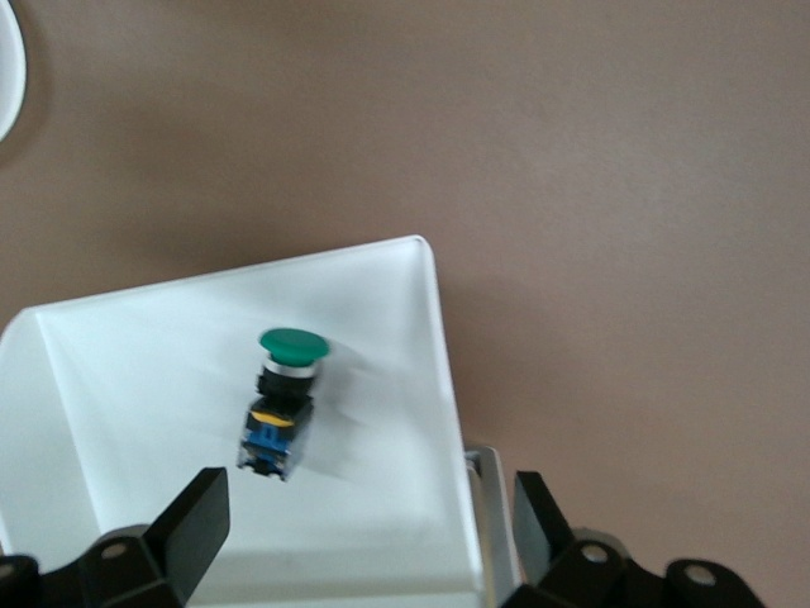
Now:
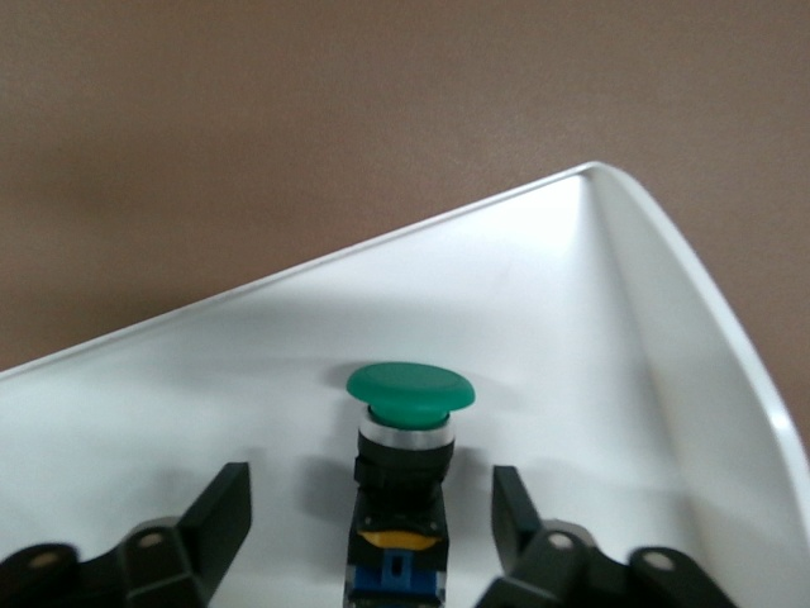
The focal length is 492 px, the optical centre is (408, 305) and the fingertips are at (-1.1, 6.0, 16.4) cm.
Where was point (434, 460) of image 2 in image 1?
[300, 383]
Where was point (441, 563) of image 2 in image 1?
[290, 436]
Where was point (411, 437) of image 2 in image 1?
[289, 370]
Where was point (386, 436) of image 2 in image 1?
[275, 367]
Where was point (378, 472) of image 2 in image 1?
[263, 385]
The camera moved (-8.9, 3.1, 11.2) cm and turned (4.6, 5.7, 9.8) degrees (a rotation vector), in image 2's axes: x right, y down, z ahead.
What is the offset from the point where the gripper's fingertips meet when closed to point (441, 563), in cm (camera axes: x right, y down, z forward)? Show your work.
Same point in image 1: (290, 436)
Lens distortion: small
With the camera's turn undone = (290, 436) rotated by (-4.6, -5.7, -9.8) degrees = (262, 507)
Shift in x = 262 - 441 = -179 px
Pixels from centre = 262 - 408 = -146 px
Depth = (focal length * move right - pixels from centre * move ahead) / shift = (492 * (-8.9) - (-146) * 11.2) / (-179) = (-4378.8 - (-1635.2)) / (-179) = -2743.6 / (-179) = 15.3 cm
Right of the camera = (x - centre x) * depth / focal length = (441 - 408) * 15.3 / 492 = 1.0 cm
Down from the camera = (y - centre y) * depth / focal length = (563 - 305) * 15.3 / 492 = 8.0 cm
Offset = (right, down, depth) - fingertips = (1.0, 8.0, 15.3) - (-1.1, 6.0, 16.4) = (2.1, 2.0, -1.1) cm
Between the fingers? no
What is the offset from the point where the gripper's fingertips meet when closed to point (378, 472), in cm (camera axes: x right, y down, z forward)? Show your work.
Same point in image 1: (263, 385)
Lens distortion: small
With the camera's turn undone = (263, 385) rotated by (-4.6, -5.7, -9.8) degrees = (225, 459)
Shift in x = 225 - 378 = -153 px
Pixels from centre = 225 - 408 = -183 px
Depth = (focal length * move right - pixels from centre * move ahead) / shift = (492 * (-8.9) - (-183) * 11.2) / (-153) = (-4378.8 - (-2049.6)) / (-153) = -2329.2 / (-153) = 15.2 cm
Right of the camera = (x - centre x) * depth / focal length = (378 - 408) * 15.2 / 492 = -0.9 cm
Down from the camera = (y - centre y) * depth / focal length = (472 - 305) * 15.2 / 492 = 5.2 cm
Offset = (right, down, depth) - fingertips = (-0.9, 5.2, 15.2) - (-1.1, 6.0, 16.4) = (0.2, -0.8, -1.2) cm
Between the fingers? yes
